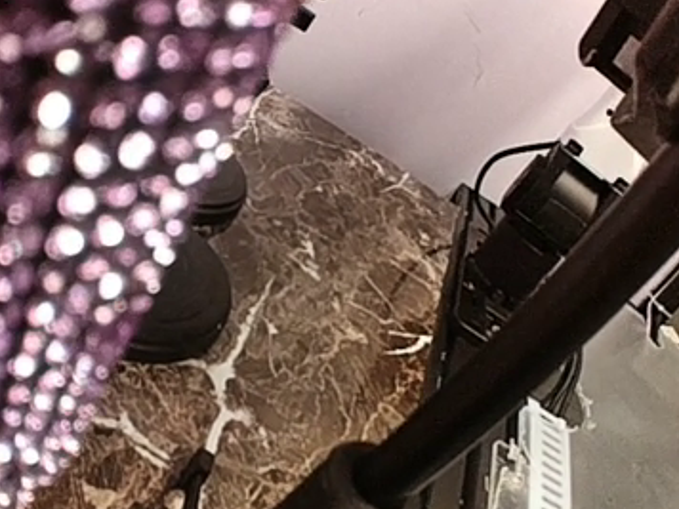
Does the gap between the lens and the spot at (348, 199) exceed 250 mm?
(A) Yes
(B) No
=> (A)
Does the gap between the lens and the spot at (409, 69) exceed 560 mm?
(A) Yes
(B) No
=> (A)
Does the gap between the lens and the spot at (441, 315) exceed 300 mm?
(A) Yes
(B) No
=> (A)
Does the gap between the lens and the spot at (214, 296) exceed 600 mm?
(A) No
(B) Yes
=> (A)
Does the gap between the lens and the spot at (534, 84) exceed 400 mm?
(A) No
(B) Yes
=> (B)
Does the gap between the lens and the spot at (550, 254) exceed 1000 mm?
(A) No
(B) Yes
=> (A)
